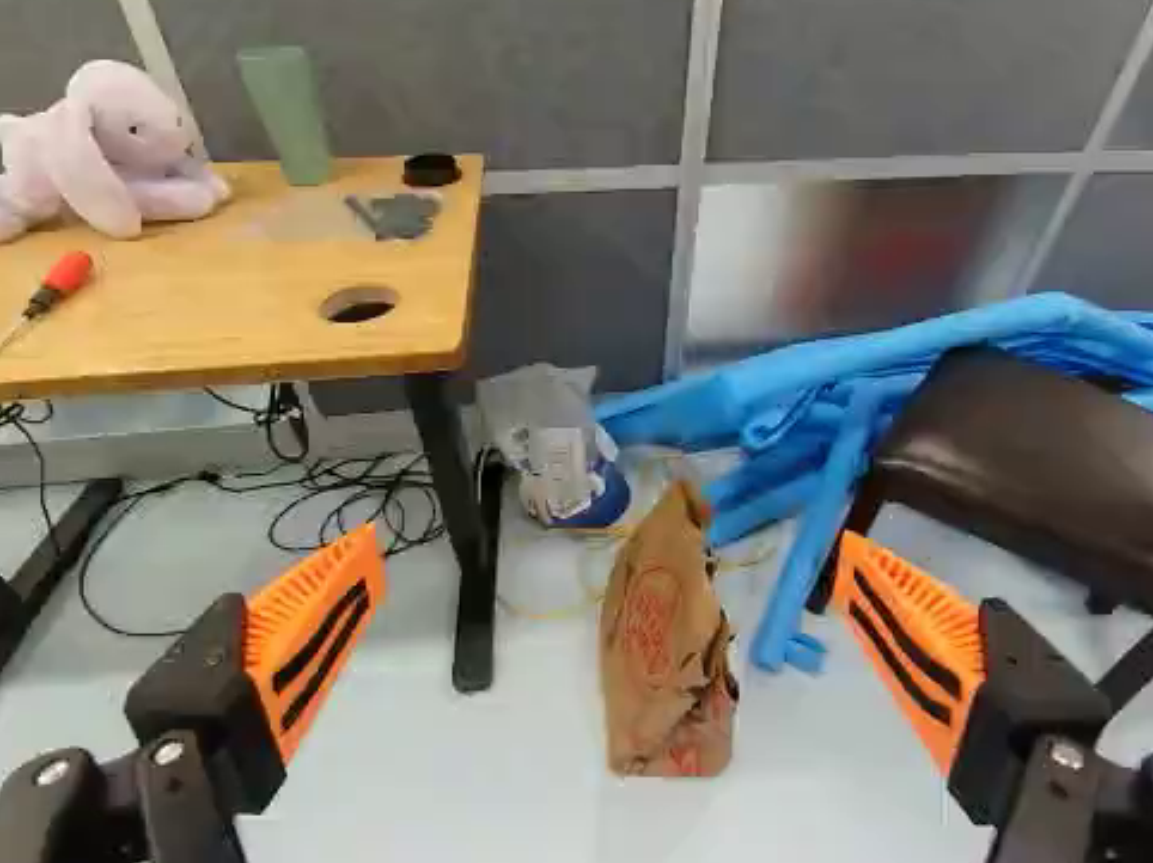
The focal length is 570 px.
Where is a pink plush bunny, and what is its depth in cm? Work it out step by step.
Location: (96, 154)
Edges: (88, 63), (94, 228)
Span in pixels = √((94 − 88)² + (228 − 63)²) = 165 px
Actual span ≈ 18.7 cm
Depth = focal length × actual span / span in pixels = 570 × 18.7 / 165 = 64.6 cm
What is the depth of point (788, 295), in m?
1.291
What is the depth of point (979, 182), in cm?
117.6
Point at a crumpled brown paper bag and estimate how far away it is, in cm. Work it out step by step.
Location: (663, 646)
Edges: (654, 502), (676, 776)
Span in pixels = √((676 − 654)² + (776 − 502)²) = 275 px
Actual span ≈ 41.9 cm
Depth = focal length × actual span / span in pixels = 570 × 41.9 / 275 = 86.8 cm
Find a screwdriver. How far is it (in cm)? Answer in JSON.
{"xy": [44, 300], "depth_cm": 57.2}
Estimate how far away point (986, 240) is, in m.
1.273
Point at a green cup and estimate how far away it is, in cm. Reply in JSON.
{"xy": [288, 115], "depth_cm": 78.7}
